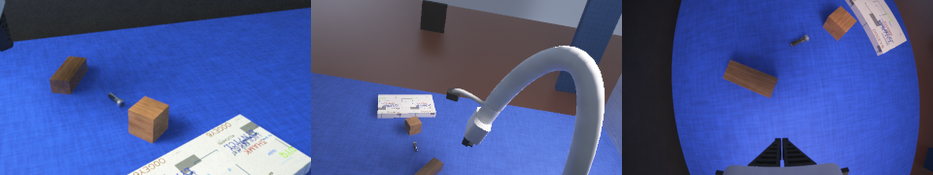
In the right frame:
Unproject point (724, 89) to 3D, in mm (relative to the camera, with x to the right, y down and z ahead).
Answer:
(-115, 4, 271)

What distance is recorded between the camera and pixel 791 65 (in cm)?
26.7

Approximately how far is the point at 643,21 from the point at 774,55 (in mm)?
407

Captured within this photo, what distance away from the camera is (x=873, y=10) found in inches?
9.37

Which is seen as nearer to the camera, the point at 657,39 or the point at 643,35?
the point at 643,35

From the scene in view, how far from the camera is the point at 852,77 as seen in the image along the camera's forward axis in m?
0.26

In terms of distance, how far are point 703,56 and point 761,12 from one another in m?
0.17

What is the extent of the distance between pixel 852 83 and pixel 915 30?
1.92 m

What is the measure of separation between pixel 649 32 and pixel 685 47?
159 millimetres

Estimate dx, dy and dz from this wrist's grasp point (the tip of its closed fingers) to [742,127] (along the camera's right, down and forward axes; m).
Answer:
(-0.079, 0.015, 0.113)

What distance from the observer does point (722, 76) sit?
273 millimetres

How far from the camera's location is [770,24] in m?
0.27

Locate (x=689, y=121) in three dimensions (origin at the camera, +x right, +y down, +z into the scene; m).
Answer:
(-0.218, 0.085, 0.273)

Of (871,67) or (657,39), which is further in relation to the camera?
(657,39)

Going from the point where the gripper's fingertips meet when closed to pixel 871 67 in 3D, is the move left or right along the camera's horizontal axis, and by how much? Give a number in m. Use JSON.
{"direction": "right", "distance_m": 0.217}

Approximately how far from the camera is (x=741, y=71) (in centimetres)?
24.1

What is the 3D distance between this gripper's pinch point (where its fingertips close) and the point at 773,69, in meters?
0.16

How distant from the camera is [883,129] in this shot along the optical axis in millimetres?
248

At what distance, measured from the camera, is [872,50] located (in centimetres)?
25.9

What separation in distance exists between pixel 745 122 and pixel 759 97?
0.202 feet

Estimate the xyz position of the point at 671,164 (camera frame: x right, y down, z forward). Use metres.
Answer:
(-0.331, 0.240, 0.269)

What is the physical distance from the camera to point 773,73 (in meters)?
0.27

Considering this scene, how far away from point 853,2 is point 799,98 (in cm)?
27.4
